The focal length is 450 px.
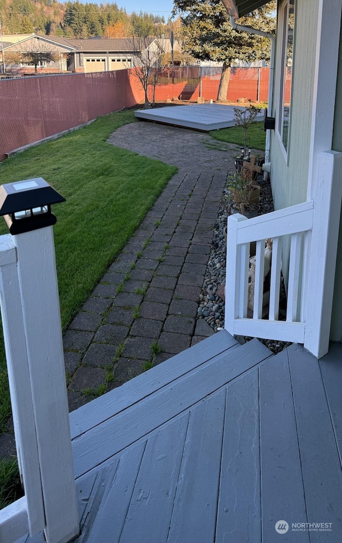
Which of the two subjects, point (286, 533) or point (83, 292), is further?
point (83, 292)

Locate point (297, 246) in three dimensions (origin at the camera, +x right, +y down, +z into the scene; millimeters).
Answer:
(639, -125, 2283)

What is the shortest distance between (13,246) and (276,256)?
1.54m

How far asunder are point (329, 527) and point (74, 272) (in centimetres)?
306

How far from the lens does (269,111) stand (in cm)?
722

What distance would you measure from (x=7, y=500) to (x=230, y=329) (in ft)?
4.69

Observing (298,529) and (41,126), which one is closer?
(298,529)

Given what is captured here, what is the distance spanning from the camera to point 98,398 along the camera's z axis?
2.21 m

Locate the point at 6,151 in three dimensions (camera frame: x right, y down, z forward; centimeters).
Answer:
(-375, -274, 1034)

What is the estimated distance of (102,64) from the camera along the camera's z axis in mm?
46250

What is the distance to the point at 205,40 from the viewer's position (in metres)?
18.5

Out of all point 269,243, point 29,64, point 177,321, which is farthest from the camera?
point 29,64

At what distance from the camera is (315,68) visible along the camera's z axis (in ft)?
6.85

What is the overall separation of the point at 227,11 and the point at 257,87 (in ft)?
48.2

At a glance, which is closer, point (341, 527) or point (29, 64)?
point (341, 527)

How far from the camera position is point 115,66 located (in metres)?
44.7

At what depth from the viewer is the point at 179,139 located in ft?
37.2

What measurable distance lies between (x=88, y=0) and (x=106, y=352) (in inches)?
3560

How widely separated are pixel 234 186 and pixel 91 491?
4677mm

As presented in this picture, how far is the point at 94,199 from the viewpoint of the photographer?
624cm

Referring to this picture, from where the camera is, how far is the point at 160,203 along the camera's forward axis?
620 centimetres

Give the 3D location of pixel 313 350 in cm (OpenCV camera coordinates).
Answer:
(74, 41, 233)

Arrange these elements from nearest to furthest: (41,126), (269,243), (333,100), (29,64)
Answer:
1. (333,100)
2. (269,243)
3. (41,126)
4. (29,64)
